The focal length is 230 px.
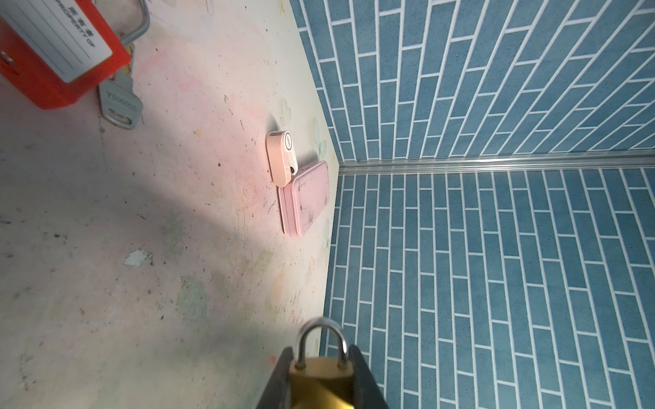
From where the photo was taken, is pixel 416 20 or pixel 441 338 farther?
pixel 441 338

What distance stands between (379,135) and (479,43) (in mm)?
281

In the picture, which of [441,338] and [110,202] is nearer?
[110,202]

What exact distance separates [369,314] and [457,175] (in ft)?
1.593

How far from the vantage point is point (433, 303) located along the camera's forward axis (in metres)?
0.626

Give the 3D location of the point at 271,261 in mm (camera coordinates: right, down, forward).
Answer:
(-68, 51, 332)

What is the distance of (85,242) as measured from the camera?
0.414 ft

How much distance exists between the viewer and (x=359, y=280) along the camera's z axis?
2.280 ft

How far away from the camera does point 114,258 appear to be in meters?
0.140

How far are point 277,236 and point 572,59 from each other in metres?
0.600

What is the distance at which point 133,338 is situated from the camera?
152 millimetres

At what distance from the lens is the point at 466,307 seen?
60.3 cm

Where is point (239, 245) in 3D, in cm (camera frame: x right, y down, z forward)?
(-8.9, 2.4, 26.0)

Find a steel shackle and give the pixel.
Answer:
(301,348)

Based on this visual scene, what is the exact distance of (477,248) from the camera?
2.100 ft

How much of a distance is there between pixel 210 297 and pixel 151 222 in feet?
0.291

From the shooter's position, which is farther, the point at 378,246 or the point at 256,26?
the point at 378,246

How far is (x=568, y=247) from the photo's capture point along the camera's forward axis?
0.589m
